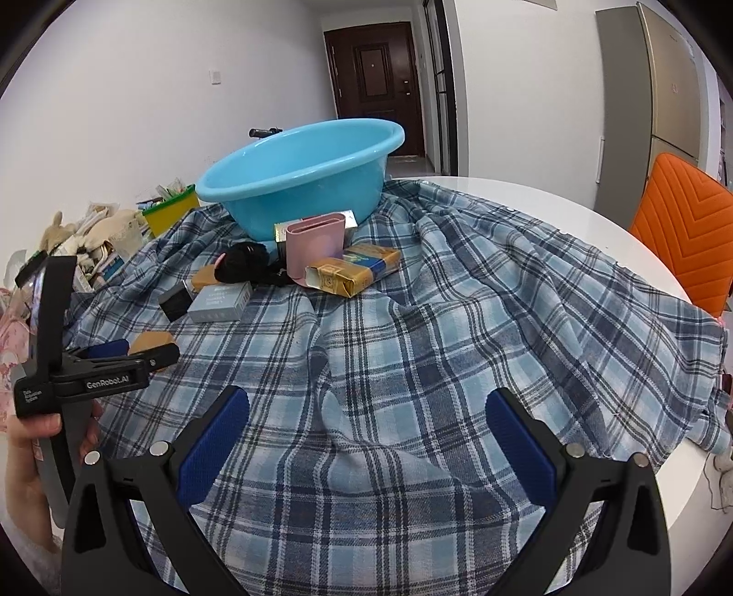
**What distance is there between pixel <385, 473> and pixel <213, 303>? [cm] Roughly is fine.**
Best guess: 21 cm.

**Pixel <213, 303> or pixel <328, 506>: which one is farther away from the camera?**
The more distant is pixel <213, 303>.

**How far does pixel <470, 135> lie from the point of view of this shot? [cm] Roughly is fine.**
Roughly 118 cm from the viewpoint.

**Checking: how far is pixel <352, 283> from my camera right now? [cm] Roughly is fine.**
Somewhere near 22 cm.

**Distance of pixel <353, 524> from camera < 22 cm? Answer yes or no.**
yes

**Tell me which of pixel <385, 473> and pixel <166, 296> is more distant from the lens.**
pixel <166, 296>

